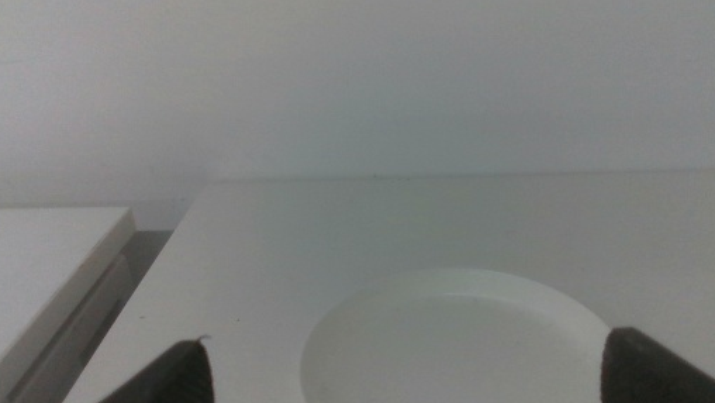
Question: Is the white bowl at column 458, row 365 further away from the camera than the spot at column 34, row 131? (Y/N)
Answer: N.

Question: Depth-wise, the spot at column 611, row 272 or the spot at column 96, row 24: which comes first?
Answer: The spot at column 611, row 272.

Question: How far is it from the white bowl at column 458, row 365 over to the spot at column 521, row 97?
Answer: 0.315 m.

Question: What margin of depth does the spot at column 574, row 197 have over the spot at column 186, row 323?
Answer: 0.140 m.

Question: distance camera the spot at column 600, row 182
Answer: 0.598 m.

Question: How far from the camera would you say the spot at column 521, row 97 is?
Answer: 0.599 m.

